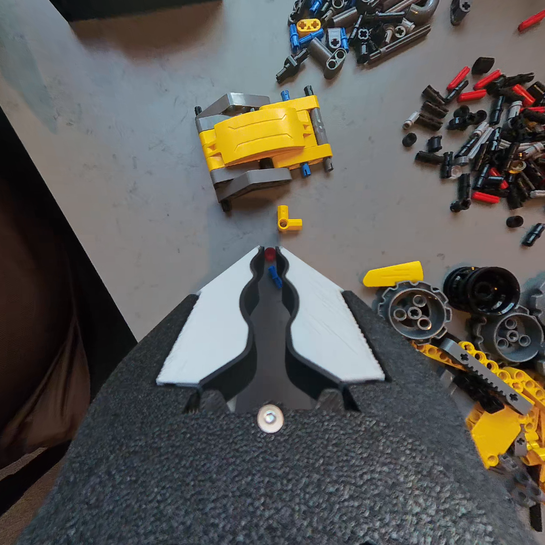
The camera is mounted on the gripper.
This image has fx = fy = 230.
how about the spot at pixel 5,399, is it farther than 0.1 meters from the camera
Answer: Yes.
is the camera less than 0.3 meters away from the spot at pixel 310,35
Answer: Yes.
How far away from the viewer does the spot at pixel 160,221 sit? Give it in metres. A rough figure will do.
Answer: 0.16
